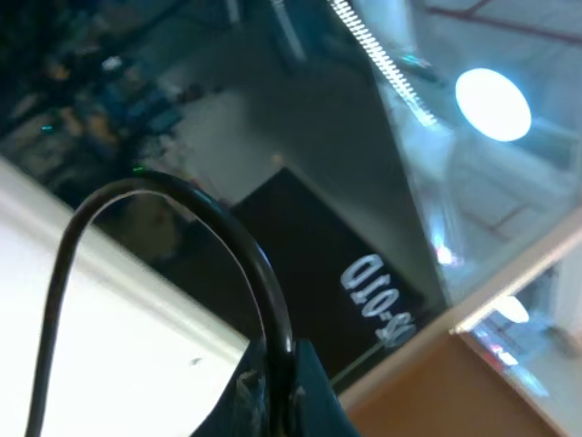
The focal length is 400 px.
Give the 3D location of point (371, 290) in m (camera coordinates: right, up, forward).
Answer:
(0.172, -0.154, 0.842)

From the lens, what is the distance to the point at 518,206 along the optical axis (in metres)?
0.959

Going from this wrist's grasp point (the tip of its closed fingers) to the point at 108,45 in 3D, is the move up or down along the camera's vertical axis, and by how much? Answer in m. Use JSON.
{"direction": "up", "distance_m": 0.220}

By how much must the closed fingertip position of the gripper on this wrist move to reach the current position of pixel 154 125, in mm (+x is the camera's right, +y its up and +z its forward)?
(-165, 147, 384)

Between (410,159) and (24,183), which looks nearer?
(24,183)

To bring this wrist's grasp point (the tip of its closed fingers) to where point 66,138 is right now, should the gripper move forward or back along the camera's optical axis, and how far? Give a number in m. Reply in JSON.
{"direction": "forward", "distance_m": 0.347}

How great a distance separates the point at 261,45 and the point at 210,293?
1.269ft

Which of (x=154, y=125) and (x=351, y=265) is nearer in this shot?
(x=154, y=125)

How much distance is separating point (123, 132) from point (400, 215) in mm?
520

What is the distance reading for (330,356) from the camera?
89.6 cm

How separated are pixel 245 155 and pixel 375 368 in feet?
2.321

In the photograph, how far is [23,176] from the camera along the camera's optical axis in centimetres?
43.3

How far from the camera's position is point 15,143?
418 millimetres

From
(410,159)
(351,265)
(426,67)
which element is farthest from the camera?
(351,265)

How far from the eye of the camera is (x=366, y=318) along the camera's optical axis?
2.901ft

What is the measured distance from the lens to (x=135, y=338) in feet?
1.880

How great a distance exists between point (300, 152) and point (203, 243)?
20.0cm

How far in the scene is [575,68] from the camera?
796mm

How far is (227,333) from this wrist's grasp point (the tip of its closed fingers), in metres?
0.641

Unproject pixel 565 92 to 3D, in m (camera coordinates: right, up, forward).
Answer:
(0.575, 0.263, 0.820)

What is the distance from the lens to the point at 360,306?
85.2 cm

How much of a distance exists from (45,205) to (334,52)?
1.354 ft

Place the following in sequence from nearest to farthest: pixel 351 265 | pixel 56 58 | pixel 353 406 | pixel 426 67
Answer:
pixel 56 58 < pixel 426 67 < pixel 351 265 < pixel 353 406

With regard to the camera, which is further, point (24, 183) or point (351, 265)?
point (351, 265)

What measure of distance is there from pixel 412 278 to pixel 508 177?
1.021 feet

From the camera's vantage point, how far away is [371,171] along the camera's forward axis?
0.677 metres

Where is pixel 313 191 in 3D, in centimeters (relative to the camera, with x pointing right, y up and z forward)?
(3.6, 4.4, 64.1)
